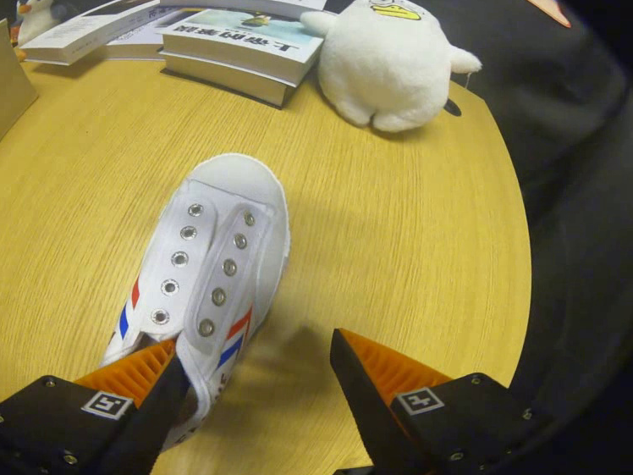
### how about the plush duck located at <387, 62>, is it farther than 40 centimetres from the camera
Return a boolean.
False

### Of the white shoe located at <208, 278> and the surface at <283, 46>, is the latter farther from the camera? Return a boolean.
True

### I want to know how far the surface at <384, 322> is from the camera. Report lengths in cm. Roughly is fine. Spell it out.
Twenty-two centimetres.

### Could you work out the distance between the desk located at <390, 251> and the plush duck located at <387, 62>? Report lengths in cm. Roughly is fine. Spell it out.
Twenty centimetres.

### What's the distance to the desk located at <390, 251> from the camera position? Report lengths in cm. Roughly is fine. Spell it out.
Twenty-four centimetres.

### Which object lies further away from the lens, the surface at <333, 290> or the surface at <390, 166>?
The surface at <390, 166>.

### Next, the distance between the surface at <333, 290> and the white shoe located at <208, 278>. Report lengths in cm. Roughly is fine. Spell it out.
Twelve centimetres.

